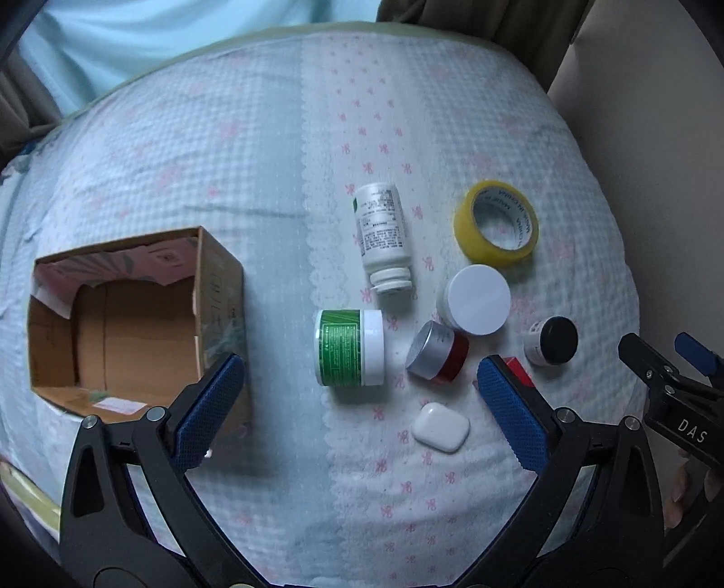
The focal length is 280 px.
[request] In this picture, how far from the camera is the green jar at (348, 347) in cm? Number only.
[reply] 19.6
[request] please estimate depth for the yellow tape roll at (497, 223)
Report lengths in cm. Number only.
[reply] 29.1
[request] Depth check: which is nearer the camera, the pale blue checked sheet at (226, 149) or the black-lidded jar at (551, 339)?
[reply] black-lidded jar
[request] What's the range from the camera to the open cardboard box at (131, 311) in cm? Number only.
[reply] 24.0
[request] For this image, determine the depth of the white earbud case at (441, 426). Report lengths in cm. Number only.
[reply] 22.4
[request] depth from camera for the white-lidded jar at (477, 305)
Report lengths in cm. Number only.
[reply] 23.1
